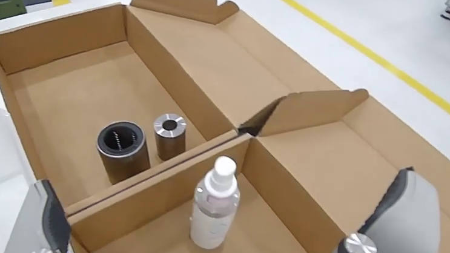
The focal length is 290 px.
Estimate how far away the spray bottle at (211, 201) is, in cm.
24.6
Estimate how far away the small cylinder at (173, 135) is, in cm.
34.8
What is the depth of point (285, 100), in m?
0.326
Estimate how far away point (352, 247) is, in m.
0.083
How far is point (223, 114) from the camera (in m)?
0.349
